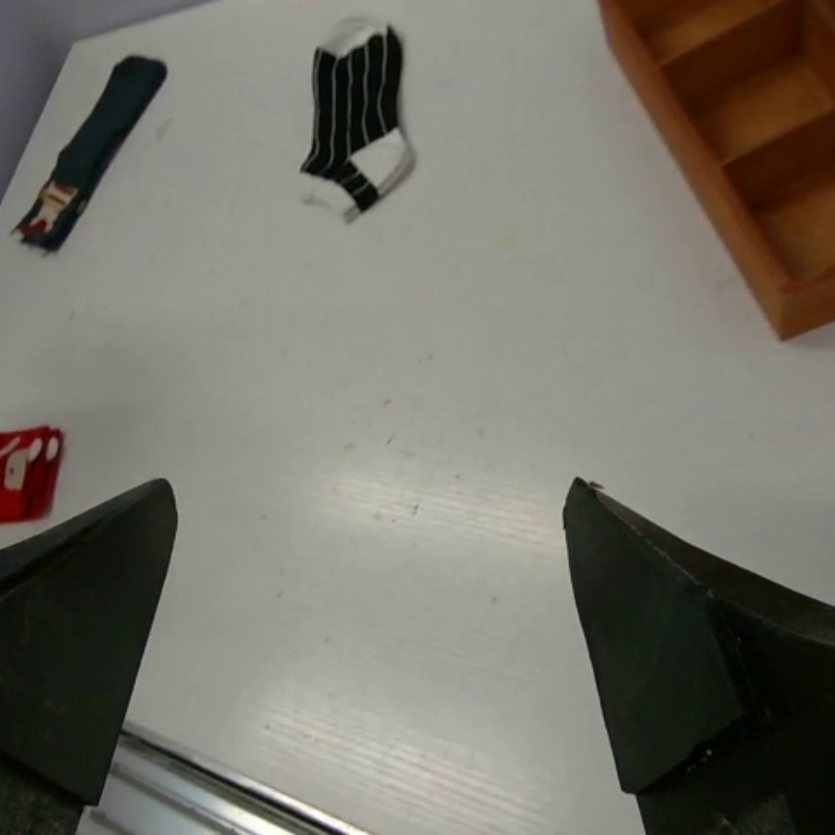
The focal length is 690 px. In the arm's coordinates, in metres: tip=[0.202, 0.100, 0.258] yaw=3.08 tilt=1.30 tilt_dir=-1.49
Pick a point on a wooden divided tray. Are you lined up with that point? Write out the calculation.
Wooden divided tray: at (792, 105)
Where the gripper would land if lowered straight down: (608, 614)
Offset right in the image ≈ 0.141 m
Offset up in the image ≈ 0.282 m
Image right, in the arm's axes = (cos(yaw), sin(yaw)) = (cos(3.08), sin(3.08)) = (-0.998, 0.062)
Image up, in the arm's axes = (-sin(yaw), cos(yaw)) = (-0.062, -0.998)
Move = offset right × image right + offset up × image up = 0.141 × (-0.998, 0.062) + 0.282 × (-0.062, -0.998) = (-0.158, -0.273) m
Goal = tip + move = (0.202, 0.100) + (-0.158, -0.273) = (0.044, -0.173) m
Length of the move = √((-0.158)² + (-0.273)²) = 0.315 m
Lined up (within 0.02 m)? 0.315 ≥ 0.02, so no
